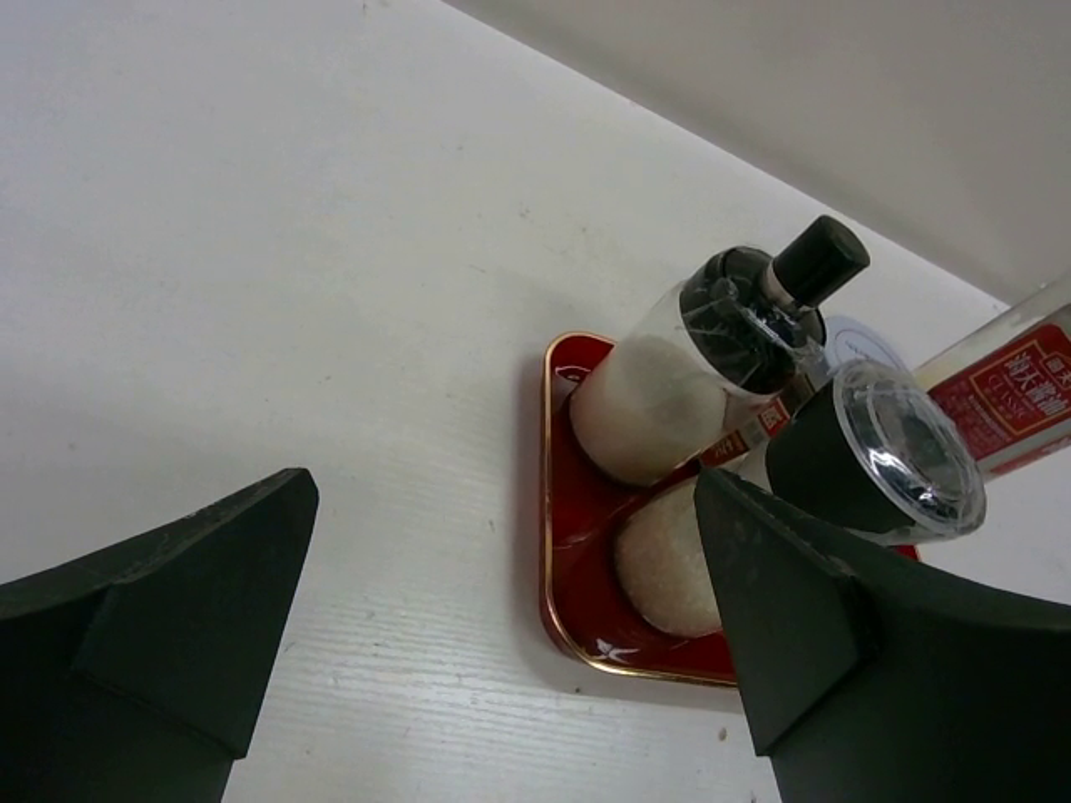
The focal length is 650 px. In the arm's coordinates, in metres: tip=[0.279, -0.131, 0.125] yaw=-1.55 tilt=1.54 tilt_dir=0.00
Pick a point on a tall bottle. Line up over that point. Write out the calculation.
Tall bottle: at (1001, 383)
Going straight down, the gripper lands at: (360, 630)
Error right in the picture ≈ 0.226 m
Error up in the picture ≈ 0.100 m
Picture right, in the arm's axes = (cos(yaw), sin(yaw)) = (cos(-1.55), sin(-1.55)) = (0.021, -1.000)
Picture up, in the arm's axes = (-sin(yaw), cos(yaw)) = (1.000, 0.021)
Move = error right × picture right + error up × picture up = 0.226 × (0.021, -1.000) + 0.100 × (1.000, 0.021) = (0.105, -0.224) m
New position = tip + move = (0.279, -0.131) + (0.105, -0.224) = (0.384, -0.355) m
Distance to move = √(0.105² + (-0.224)²) = 0.247 m
Lined up before moving (within 0.02 m)? 0.247 ≥ 0.02, so no
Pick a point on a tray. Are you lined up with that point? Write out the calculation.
Tray: at (589, 618)
Going straight down, the gripper lands at: (360, 630)
Error right in the picture ≈ 0.093 m
Error up in the picture ≈ 0.018 m
Picture right, in the arm's axes = (cos(yaw), sin(yaw)) = (cos(-1.55), sin(-1.55)) = (0.021, -1.000)
Picture up, in the arm's axes = (-sin(yaw), cos(yaw)) = (1.000, 0.021)
Move = error right × picture right + error up × picture up = 0.093 × (0.021, -1.000) + 0.018 × (1.000, 0.021) = (0.020, -0.093) m
New position = tip + move = (0.279, -0.131) + (0.020, -0.093) = (0.299, -0.224) m
Distance to move = √(0.020² + (-0.093)²) = 0.095 m
Lined up (within 0.02 m)? 0.095 ≥ 0.02, so no
